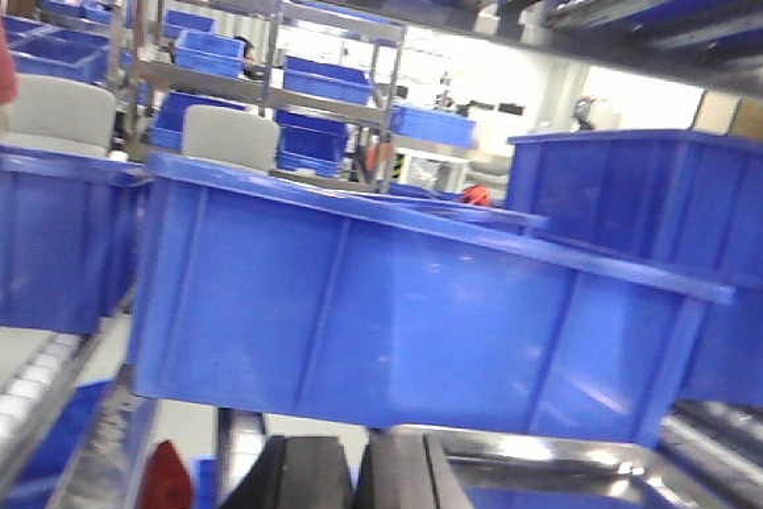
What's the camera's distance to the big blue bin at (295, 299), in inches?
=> About 19.1 in.
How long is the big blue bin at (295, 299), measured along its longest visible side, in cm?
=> About 45.6 cm.
